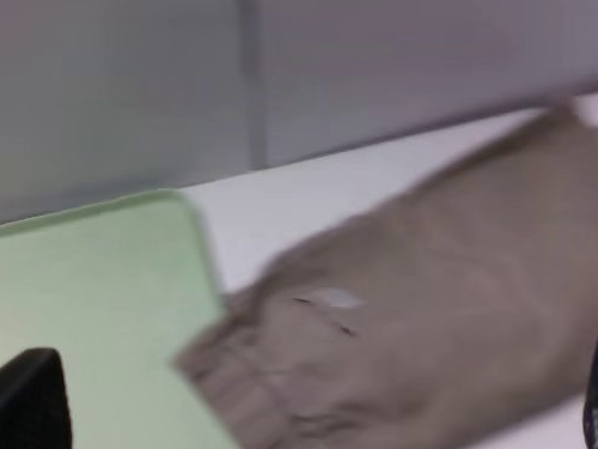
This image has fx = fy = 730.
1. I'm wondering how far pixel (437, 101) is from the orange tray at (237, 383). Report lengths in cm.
I don't see any orange tray in this image.
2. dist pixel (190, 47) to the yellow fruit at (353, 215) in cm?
This image doesn't seem to have a yellow fruit in it.
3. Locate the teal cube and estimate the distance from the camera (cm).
I don't see a teal cube.
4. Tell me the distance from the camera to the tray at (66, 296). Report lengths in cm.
Close to 62.8 cm.
